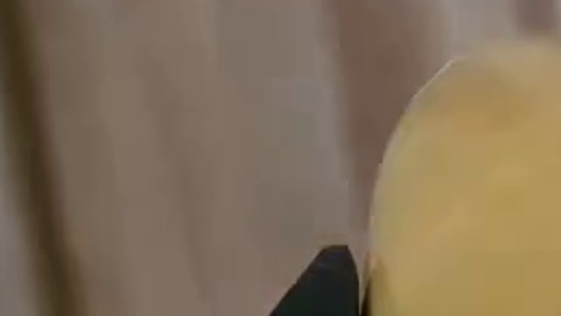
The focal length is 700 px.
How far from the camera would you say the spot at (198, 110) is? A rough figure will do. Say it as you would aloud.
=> Eleven inches.
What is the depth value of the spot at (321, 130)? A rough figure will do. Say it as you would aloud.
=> Eleven inches.
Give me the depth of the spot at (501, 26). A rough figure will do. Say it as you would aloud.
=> Ten inches.
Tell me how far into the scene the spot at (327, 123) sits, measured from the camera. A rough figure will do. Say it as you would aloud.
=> Eleven inches.
